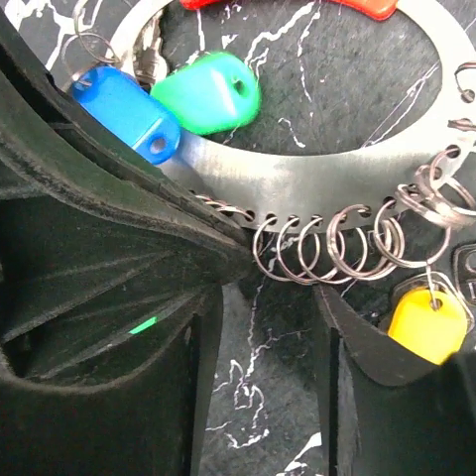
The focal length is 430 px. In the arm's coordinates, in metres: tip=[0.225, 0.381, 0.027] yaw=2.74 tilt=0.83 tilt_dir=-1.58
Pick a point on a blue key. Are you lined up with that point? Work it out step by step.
Blue key: pixel (106, 91)
Where the gripper would land, going straight down: (277, 286)
Gap right in the picture ~ -0.049 m
Gap up in the picture ~ 0.068 m
Picture right, in the arm's axes = (cos(yaw), sin(yaw)) = (cos(2.74), sin(2.74)) = (-0.920, 0.391)
Picture up, in the arm's axes = (-sin(yaw), cos(yaw)) = (-0.391, -0.920)
Move = gap right * picture right + gap up * picture up = -0.049 * (-0.920, 0.391) + 0.068 * (-0.391, -0.920) = (0.018, -0.082) m
Goal = tip + move = (0.225, 0.381) + (0.018, -0.082) = (0.243, 0.299) m
Length of the move = sqrt(0.018**2 + (-0.082)**2) = 0.084 m
Lined up (within 0.02 m)? 0.084 >= 0.02, so no
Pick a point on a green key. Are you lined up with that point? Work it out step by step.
Green key: pixel (208, 93)
Where the gripper would land, going straight down: (277, 286)
Gap right in the picture ~ -0.015 m
Gap up in the picture ~ 0.066 m
Picture right, in the arm's axes = (cos(yaw), sin(yaw)) = (cos(2.74), sin(2.74)) = (-0.920, 0.391)
Picture up, in the arm's axes = (-sin(yaw), cos(yaw)) = (-0.391, -0.920)
Move = gap right * picture right + gap up * picture up = -0.015 * (-0.920, 0.391) + 0.066 * (-0.391, -0.920) = (-0.012, -0.067) m
Goal = tip + move = (0.225, 0.381) + (-0.012, -0.067) = (0.213, 0.314) m
Length of the move = sqrt((-0.012)**2 + (-0.067)**2) = 0.068 m
Lined up (within 0.02 m)? 0.068 >= 0.02, so no
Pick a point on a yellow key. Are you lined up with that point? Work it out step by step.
Yellow key: pixel (430, 331)
Where the gripper would land, going straight down: (277, 286)
Gap right in the picture ~ 0.055 m
Gap up in the picture ~ -0.009 m
Picture right, in the arm's axes = (cos(yaw), sin(yaw)) = (cos(2.74), sin(2.74)) = (-0.920, 0.391)
Picture up, in the arm's axes = (-sin(yaw), cos(yaw)) = (-0.391, -0.920)
Move = gap right * picture right + gap up * picture up = 0.055 * (-0.920, 0.391) + (-0.009) * (-0.391, -0.920) = (-0.047, 0.030) m
Goal = tip + move = (0.225, 0.381) + (-0.047, 0.030) = (0.178, 0.411) m
Length of the move = sqrt((-0.047)**2 + 0.030**2) = 0.056 m
Lined up (within 0.02 m)? 0.056 >= 0.02, so no
